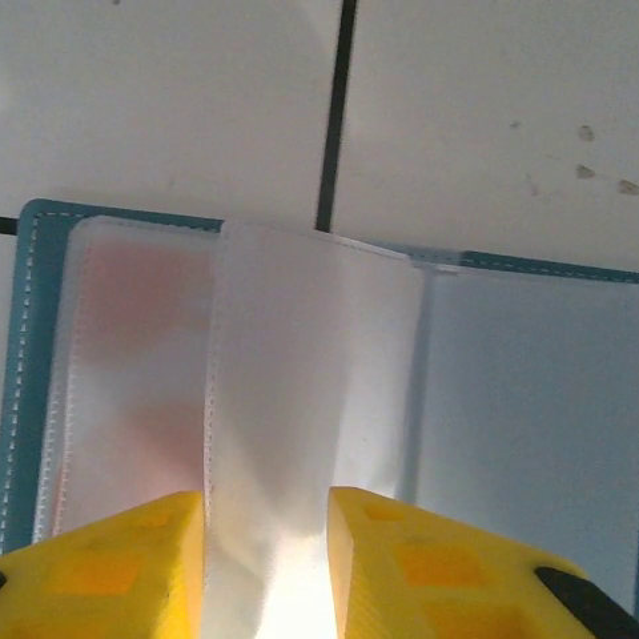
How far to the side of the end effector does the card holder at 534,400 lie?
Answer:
6.6 cm right
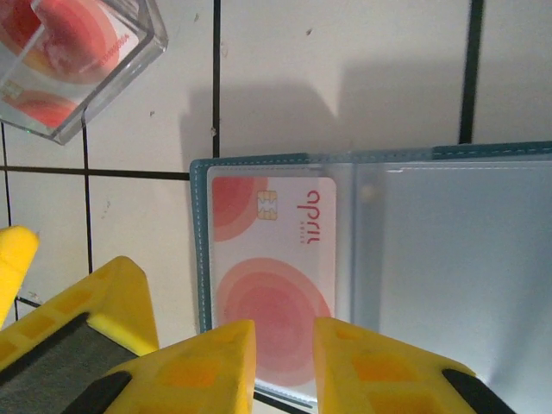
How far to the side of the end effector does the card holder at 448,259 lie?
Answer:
5.2 cm right
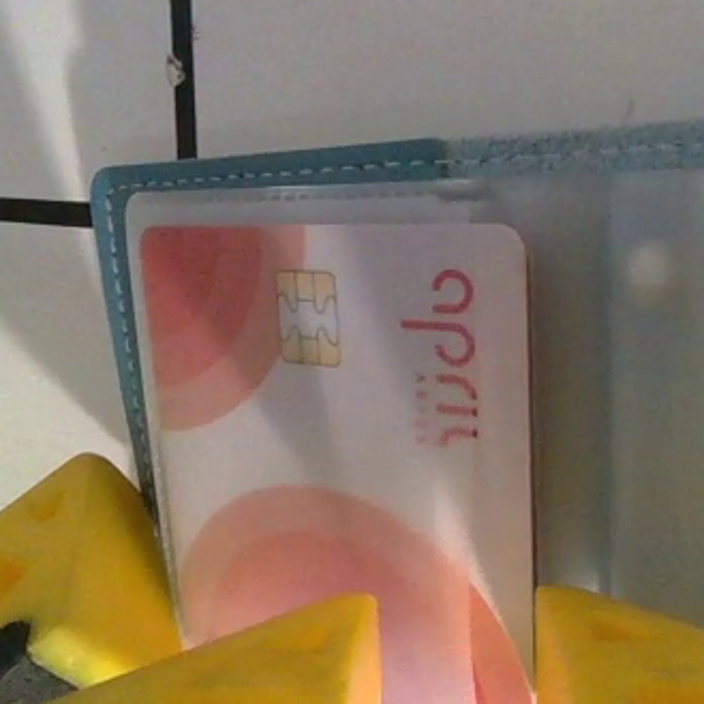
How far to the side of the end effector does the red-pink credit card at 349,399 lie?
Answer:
1.2 cm left
